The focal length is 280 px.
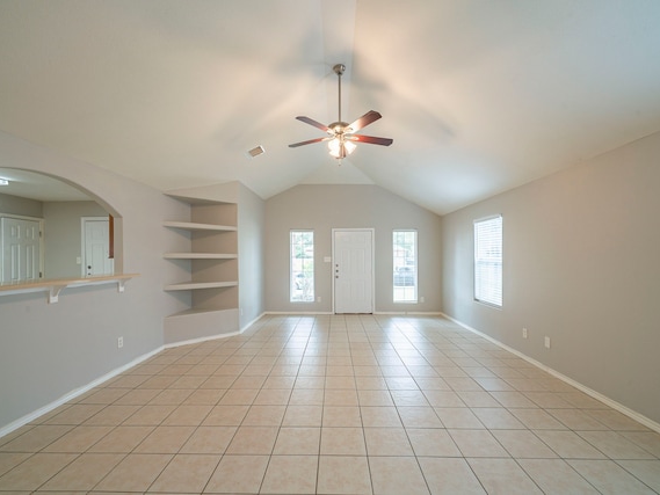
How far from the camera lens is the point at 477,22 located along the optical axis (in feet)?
6.21

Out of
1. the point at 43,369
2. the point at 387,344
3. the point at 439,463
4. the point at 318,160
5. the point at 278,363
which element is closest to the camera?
the point at 439,463

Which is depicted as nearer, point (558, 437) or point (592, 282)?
point (558, 437)

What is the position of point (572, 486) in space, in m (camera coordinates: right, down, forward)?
(1.41, 1.39, 1.66)

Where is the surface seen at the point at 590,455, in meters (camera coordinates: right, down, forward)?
(1.75, 1.40, 1.91)

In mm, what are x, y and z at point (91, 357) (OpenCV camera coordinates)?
(-2448, 1126, 2848)

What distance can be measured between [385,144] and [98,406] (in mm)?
3611

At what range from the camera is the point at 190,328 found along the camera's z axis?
427cm

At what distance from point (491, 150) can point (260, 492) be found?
12.0ft

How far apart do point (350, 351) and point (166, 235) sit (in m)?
3.21

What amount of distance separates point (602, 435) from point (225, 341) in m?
4.30

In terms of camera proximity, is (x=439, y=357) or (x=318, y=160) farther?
(x=318, y=160)

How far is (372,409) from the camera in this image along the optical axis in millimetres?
2454

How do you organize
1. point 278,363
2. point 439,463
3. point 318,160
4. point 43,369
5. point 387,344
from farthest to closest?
1. point 318,160
2. point 387,344
3. point 278,363
4. point 43,369
5. point 439,463

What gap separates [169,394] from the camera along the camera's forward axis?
8.90 feet

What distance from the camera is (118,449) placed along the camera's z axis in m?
1.94

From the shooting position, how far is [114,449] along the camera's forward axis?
6.37ft

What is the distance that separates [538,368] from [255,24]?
14.7 feet

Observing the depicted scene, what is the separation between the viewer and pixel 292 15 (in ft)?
6.98

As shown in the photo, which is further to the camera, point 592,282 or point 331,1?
point 592,282

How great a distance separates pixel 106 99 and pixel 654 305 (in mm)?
4509

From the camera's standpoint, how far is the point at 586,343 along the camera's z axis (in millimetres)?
2732

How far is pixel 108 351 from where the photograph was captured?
10.1ft
